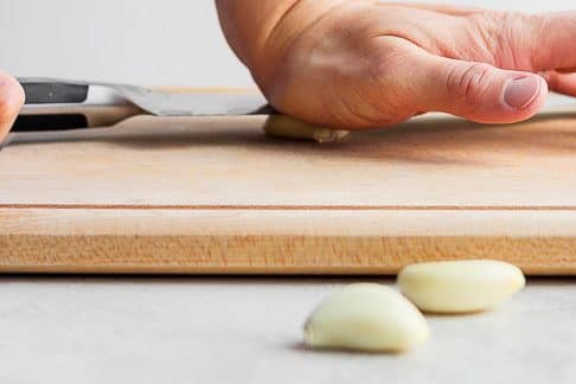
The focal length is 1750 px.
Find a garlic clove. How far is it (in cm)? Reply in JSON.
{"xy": [366, 320], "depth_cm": 46.2}
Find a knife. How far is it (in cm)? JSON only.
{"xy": [117, 103], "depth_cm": 67.3}
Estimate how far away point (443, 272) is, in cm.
48.5
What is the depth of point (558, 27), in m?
0.634
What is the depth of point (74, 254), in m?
0.513
